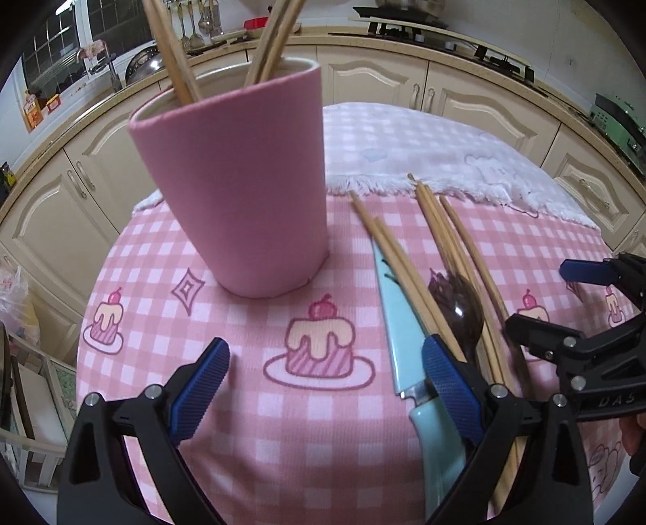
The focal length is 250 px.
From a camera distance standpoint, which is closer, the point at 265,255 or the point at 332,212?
the point at 265,255

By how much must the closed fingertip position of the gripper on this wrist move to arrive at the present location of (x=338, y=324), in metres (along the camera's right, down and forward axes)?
(0.007, -0.006, 0.001)

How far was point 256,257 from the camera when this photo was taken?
0.367 ft

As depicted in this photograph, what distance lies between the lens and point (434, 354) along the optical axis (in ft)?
0.332

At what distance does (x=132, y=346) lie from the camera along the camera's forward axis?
12.0cm

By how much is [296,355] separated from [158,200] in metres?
0.198

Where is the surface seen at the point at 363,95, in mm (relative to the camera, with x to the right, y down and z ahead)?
(130, -597, 690)

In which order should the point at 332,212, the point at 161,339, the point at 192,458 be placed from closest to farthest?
the point at 192,458 < the point at 161,339 < the point at 332,212

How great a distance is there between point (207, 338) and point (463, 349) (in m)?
0.141

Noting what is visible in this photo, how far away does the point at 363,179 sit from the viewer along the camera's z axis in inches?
7.51

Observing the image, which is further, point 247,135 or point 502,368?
point 502,368

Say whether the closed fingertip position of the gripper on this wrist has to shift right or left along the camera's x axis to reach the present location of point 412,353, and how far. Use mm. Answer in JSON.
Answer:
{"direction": "right", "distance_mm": 44}

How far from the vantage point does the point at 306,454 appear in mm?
94

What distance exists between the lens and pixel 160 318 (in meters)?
0.132

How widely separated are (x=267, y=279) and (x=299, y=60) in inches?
4.38

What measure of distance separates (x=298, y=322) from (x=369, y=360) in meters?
0.043

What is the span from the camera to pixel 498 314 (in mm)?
129

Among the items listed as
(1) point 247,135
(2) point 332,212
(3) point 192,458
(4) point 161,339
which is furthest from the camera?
(2) point 332,212

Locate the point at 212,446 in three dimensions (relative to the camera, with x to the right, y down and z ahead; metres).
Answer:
(-0.058, 0.089, 0.093)

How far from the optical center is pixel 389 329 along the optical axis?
4.95 inches

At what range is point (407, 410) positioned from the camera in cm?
10.4

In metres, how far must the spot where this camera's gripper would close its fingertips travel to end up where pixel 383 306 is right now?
0.036

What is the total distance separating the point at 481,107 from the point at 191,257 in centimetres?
76.4

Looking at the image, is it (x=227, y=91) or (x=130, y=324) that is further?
(x=130, y=324)

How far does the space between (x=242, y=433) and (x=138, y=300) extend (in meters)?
0.116

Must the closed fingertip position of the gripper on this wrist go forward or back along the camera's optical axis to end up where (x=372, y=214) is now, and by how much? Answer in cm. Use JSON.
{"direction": "forward", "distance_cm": 4.5}

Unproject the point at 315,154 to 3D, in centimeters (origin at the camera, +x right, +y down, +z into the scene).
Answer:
(-0.4, -4.6, 9.2)
